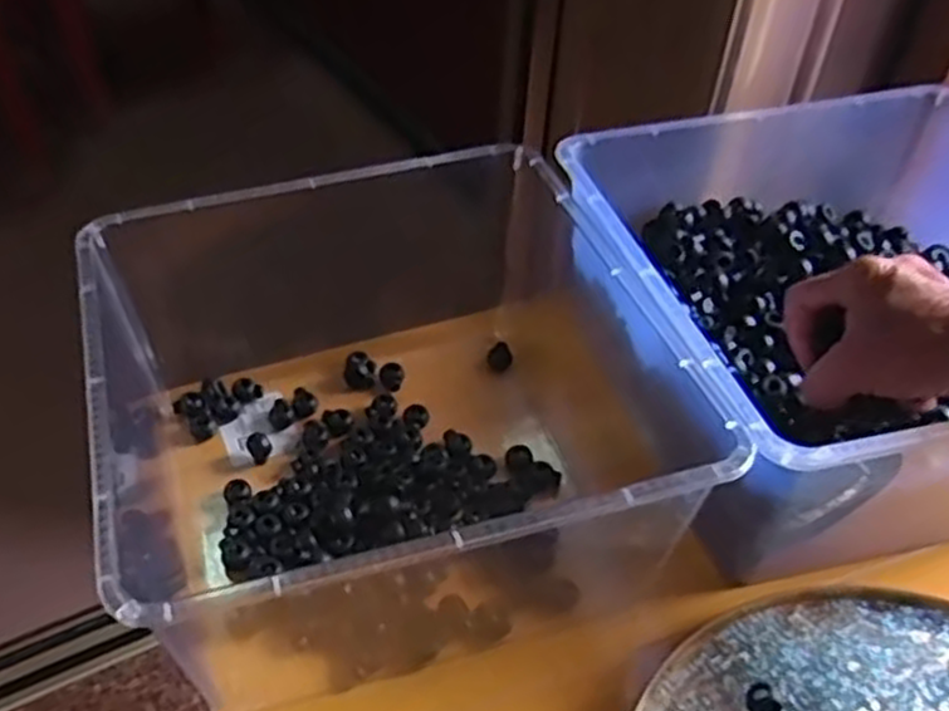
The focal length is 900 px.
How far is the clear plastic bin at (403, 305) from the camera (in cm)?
53.0
